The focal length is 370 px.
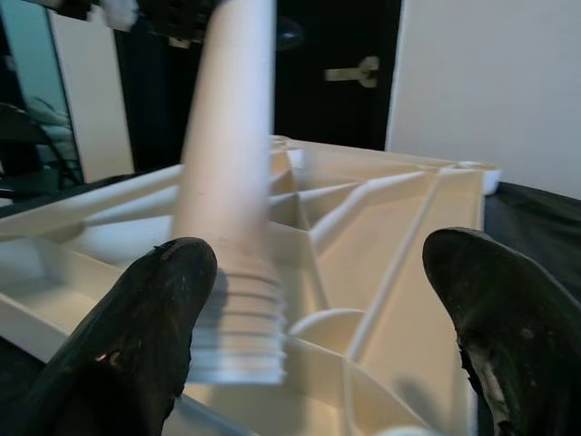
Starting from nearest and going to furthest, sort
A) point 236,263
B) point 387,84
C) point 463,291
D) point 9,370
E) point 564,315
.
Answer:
1. point 564,315
2. point 463,291
3. point 236,263
4. point 9,370
5. point 387,84

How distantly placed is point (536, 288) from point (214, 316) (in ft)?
0.246

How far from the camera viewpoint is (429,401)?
0.154 m

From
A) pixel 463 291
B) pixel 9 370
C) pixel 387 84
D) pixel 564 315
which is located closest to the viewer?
pixel 564 315

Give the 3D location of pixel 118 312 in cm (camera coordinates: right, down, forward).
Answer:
(-3.0, 1.7, 6.3)

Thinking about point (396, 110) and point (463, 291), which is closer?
point (463, 291)

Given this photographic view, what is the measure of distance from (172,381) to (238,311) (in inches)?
1.32

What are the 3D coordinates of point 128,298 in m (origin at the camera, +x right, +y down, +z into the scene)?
(-0.029, 0.015, 0.066)

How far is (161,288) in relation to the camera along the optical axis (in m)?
0.071

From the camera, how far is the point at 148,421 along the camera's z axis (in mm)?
61

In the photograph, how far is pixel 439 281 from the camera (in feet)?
0.312

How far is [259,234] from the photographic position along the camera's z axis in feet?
0.436

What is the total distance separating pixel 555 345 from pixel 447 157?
2.213 ft

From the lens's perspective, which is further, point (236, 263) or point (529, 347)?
point (236, 263)

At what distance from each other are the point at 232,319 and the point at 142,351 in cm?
4.2

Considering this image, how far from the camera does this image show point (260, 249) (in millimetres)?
128

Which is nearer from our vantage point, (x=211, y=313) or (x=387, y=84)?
(x=211, y=313)

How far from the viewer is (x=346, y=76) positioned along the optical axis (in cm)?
80.8

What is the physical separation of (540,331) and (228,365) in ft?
0.230

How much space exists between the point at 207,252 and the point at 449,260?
62 mm

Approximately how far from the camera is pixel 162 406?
0.220 ft

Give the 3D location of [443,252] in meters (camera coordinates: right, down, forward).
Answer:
(0.039, 0.009, 0.094)

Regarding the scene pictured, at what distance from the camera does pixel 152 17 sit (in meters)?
0.223
